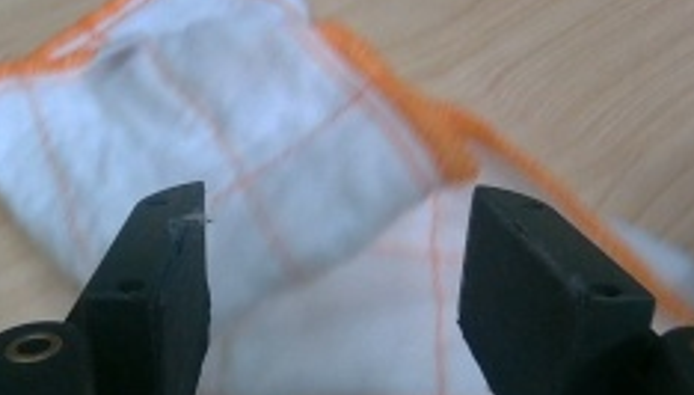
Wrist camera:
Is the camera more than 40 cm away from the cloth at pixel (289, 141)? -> no
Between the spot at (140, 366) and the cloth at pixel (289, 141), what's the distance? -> 14.3 cm
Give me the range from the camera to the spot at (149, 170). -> 20.1 cm
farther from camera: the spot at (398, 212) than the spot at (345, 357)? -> yes
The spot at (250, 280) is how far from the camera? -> 18.3 cm
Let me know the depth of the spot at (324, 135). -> 21.4 cm
